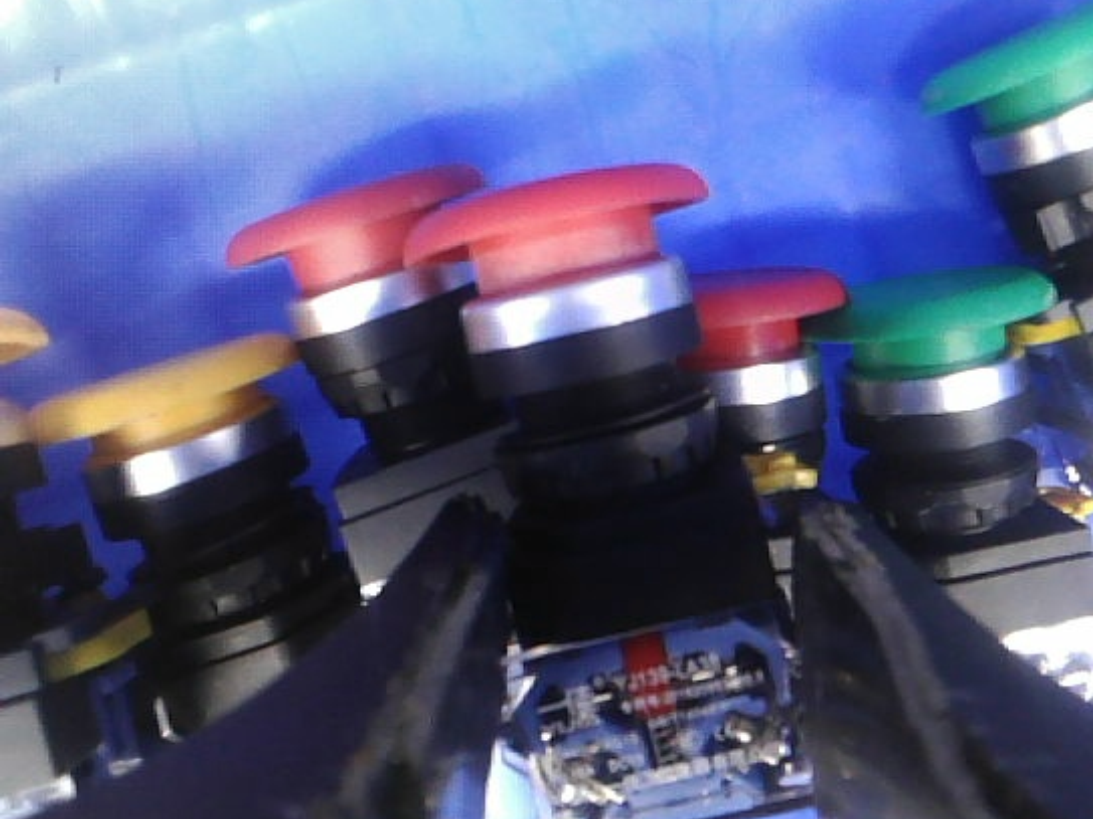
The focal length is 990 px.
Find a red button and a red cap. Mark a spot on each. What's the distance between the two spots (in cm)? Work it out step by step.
Red button: pixel (753, 310), depth ≈ 13.5 cm
Red cap: pixel (337, 240), depth ≈ 13.1 cm
Difference in the image plane ≈ 5.6 cm
Depth difference = 13.5 − 13.1 = 0.4 cm
Straight-line distance = √(difference in the image plane² + depth difference²) = √(5.6² + 0.4²) = 5.6 cm
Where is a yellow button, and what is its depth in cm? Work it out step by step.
Location: (172, 401)
Edges: (157, 364), (180, 441)
Apparent size = √((180 − 157)² + (441 − 364)²) = 80 px
True size ≈ 1.1 cm
Distance = focal length × true size ÷ apparent size = 990 × 1.1 ÷ 80 = 13.6 cm
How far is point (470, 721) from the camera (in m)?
0.093
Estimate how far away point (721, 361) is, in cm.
14.0
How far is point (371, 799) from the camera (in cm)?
6.1
